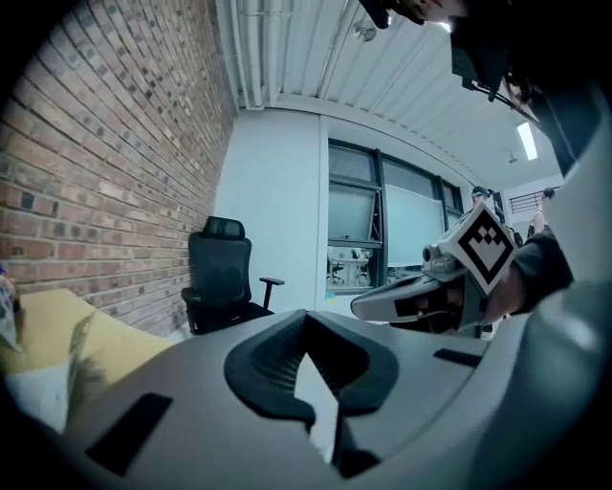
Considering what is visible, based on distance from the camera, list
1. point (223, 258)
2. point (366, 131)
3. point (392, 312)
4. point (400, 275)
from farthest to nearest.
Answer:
point (400, 275) → point (366, 131) → point (223, 258) → point (392, 312)

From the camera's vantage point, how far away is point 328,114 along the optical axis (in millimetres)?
1513

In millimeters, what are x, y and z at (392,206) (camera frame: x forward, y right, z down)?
(2015, 1379, -569)

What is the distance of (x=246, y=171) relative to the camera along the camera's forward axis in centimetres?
135.7

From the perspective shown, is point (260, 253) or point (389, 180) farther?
point (389, 180)

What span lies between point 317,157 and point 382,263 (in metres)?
1.629

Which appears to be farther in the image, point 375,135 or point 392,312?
point 375,135

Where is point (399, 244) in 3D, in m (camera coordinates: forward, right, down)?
(1.989, 1.462, 0.028)

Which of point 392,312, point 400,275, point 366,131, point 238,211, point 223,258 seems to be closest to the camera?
point 392,312

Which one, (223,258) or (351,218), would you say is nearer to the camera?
(223,258)

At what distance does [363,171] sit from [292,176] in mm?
1280

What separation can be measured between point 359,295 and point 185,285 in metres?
1.893

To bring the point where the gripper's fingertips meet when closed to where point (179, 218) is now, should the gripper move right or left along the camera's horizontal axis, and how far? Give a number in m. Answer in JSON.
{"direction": "left", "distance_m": 0.826}

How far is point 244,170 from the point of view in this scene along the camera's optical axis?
1.355 metres

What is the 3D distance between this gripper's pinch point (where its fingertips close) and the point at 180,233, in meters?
1.086

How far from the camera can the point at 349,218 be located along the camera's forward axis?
6.367ft

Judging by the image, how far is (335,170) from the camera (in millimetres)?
1935

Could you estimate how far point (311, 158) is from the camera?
1.491m

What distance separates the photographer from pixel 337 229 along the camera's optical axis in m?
1.898

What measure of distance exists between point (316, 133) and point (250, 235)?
146.0 cm

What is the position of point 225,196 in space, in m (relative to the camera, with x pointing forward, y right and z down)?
(1.310, -0.791, -0.462)

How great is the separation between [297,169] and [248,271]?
114.4cm

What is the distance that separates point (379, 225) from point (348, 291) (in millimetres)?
1036

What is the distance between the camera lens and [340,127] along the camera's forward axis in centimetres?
169.0

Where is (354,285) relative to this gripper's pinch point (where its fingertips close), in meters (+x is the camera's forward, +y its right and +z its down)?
(1.798, 0.691, 0.547)

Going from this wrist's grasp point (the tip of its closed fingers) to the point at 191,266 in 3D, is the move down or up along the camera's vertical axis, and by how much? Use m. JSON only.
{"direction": "down", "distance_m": 0.123}

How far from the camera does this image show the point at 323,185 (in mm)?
1490
